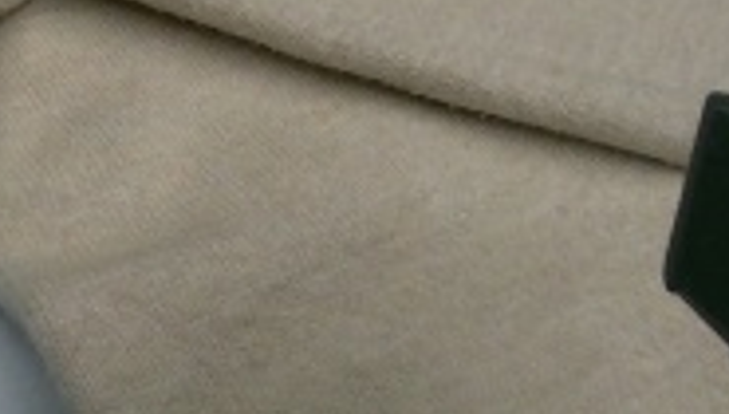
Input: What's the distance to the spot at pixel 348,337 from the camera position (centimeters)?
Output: Depth: 12.9 cm.
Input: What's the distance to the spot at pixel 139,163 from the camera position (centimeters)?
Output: Depth: 13.9 cm.
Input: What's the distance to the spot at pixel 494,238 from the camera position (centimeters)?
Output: Depth: 14.7 cm.
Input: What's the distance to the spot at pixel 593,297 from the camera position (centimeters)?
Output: Depth: 14.5 cm.
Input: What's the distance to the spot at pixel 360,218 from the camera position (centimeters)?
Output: Depth: 14.3 cm.
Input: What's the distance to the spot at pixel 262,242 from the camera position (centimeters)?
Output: Depth: 13.4 cm.
